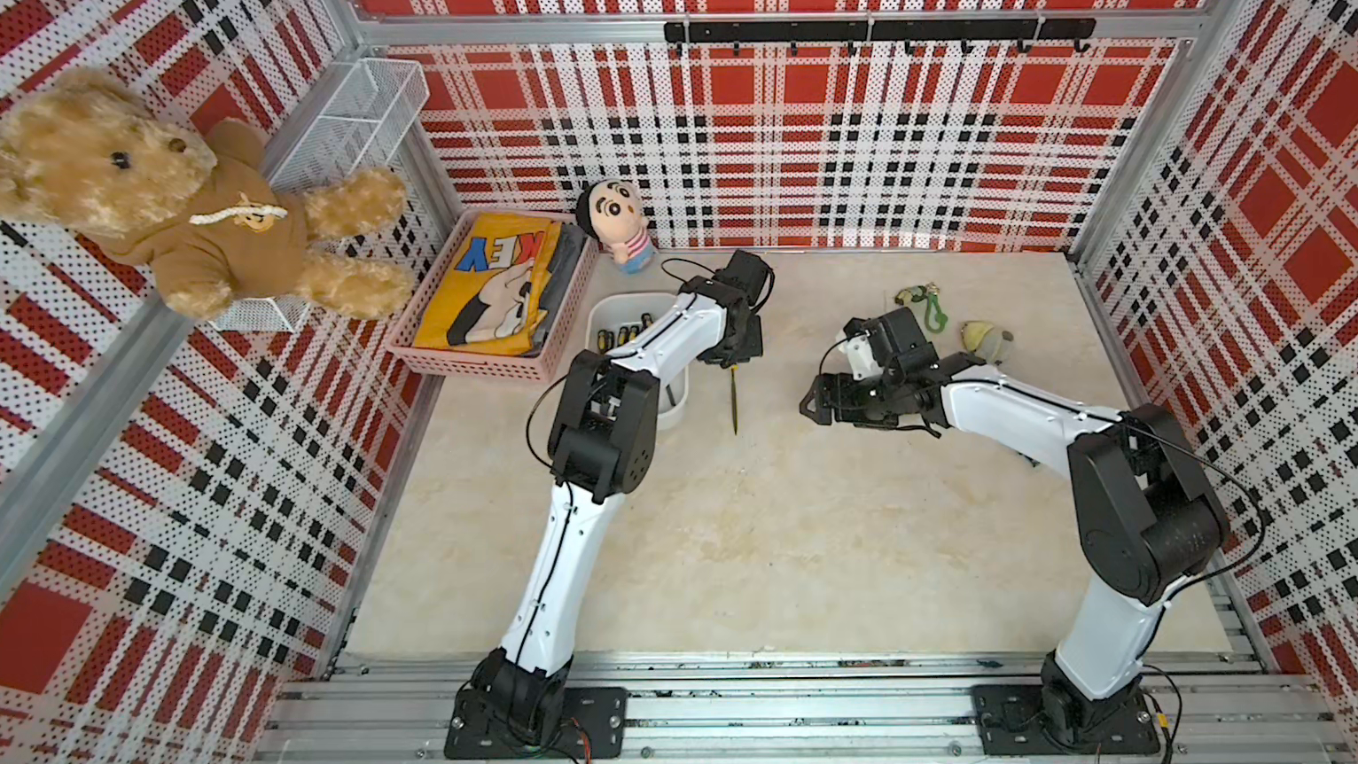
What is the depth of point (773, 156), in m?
1.14
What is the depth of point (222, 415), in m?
0.70
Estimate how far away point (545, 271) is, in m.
1.09
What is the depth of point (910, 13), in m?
0.92
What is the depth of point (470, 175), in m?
1.16
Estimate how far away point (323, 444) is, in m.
0.86
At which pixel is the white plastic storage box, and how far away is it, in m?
(608, 310), 1.079 m
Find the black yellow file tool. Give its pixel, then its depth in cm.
(732, 384), 104.7 cm
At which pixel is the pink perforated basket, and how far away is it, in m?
(485, 292), 1.086 m
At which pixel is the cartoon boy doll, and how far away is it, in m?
(608, 210), 1.103 m
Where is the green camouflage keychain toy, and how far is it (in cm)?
(904, 296), 115.5 cm
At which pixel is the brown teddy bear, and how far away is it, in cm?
(218, 224), 56.0 cm
